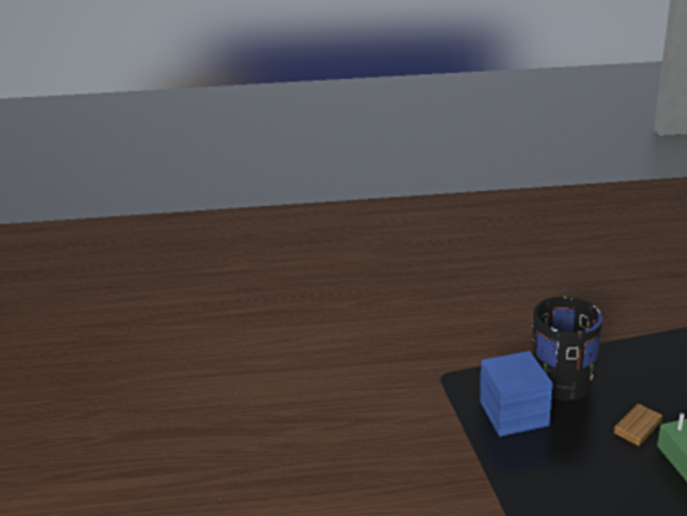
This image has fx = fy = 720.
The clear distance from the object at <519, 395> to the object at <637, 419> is 7.4cm.
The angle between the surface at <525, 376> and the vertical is 90 deg.
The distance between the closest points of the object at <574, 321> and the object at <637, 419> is 5.7cm.
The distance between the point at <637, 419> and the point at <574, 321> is 14.0cm.
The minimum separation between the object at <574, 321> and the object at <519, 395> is 1.1cm.
